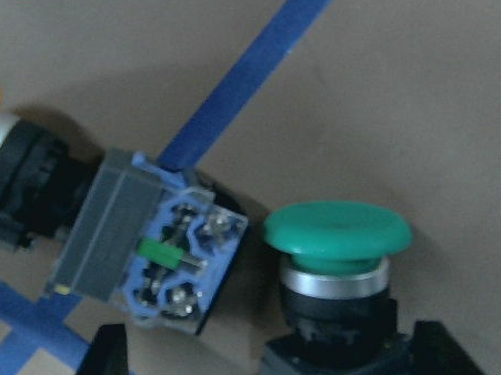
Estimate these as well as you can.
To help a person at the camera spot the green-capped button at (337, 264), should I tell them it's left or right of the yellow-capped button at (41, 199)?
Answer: Right.
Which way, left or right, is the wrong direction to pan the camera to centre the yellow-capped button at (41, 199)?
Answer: Right.
